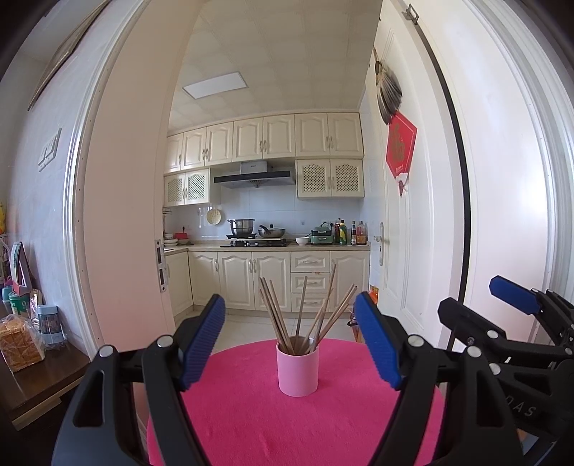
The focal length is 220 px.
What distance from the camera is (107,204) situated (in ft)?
1.09

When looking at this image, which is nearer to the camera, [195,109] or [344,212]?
[195,109]

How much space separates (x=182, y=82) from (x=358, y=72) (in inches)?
62.12

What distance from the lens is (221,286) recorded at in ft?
7.99

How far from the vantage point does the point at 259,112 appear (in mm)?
2290

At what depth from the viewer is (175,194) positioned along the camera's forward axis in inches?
107.07

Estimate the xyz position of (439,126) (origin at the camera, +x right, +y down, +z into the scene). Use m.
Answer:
(0.419, -0.317, 0.444)

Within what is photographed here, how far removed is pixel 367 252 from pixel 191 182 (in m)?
2.33

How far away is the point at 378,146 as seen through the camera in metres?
1.16

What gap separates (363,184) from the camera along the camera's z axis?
2372 millimetres

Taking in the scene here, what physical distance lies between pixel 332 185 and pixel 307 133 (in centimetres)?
67.5

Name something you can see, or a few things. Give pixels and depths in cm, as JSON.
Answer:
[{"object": "round pink table", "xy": [251, 423], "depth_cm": 28.1}, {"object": "pink cup", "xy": [297, 369], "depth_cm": 35.3}]

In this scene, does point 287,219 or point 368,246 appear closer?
point 368,246

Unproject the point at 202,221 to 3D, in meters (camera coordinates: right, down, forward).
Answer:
(-1.213, -0.270, 2.949)

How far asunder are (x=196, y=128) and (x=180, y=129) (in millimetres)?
242

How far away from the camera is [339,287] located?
2.25m

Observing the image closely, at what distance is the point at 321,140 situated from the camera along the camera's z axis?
2.29 meters

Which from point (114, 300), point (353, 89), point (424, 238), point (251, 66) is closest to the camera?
point (114, 300)
